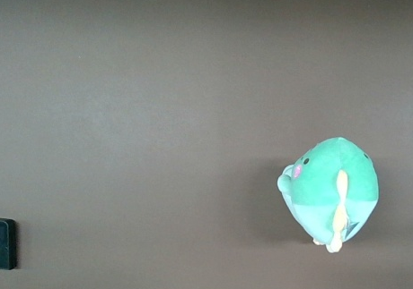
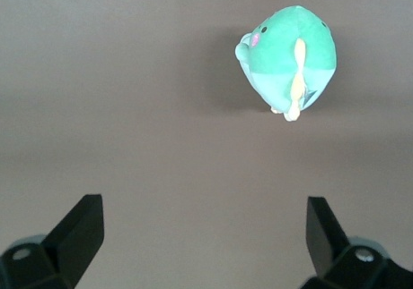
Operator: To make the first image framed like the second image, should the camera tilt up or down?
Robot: down
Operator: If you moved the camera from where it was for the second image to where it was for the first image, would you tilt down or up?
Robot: up
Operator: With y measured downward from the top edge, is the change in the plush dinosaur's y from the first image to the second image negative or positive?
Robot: negative
